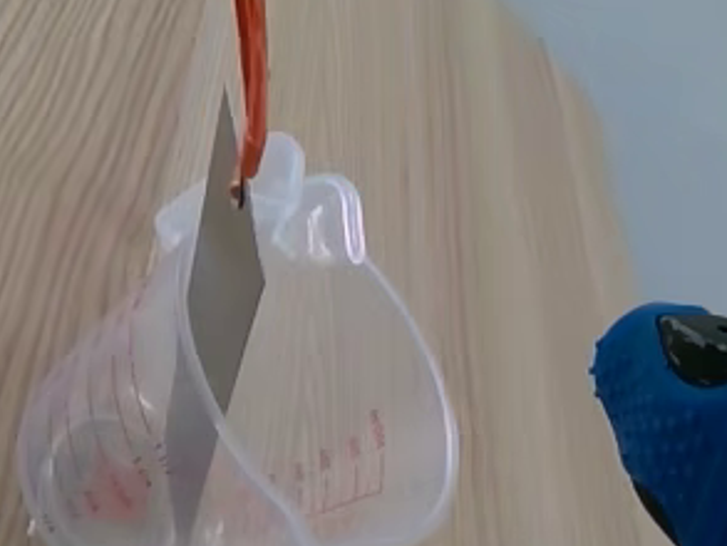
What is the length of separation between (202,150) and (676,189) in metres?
0.771

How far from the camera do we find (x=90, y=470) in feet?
0.755

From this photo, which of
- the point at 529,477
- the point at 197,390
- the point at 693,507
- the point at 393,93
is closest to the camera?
the point at 693,507

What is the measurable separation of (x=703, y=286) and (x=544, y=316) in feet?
1.819

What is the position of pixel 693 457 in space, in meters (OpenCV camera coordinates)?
(0.033, 0.019, 0.100)

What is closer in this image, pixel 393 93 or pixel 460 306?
pixel 460 306

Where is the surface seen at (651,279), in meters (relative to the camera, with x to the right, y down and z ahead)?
(0.312, 0.008, 1.078)

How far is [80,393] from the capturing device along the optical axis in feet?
0.799

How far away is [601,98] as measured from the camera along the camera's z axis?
1.077 m

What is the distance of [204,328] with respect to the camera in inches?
7.94

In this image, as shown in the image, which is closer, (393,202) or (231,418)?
(231,418)

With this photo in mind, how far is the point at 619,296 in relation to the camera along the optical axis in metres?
0.669

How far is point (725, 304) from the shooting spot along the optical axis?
41.05 inches

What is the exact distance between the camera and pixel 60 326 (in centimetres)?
28.9

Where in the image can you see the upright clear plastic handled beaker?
(365, 447)

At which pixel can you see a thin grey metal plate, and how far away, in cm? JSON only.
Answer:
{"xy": [219, 286], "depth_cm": 20.4}

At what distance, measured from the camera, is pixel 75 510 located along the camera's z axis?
23.2cm

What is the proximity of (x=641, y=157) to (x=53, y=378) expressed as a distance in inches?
35.46

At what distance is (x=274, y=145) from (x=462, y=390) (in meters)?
0.206
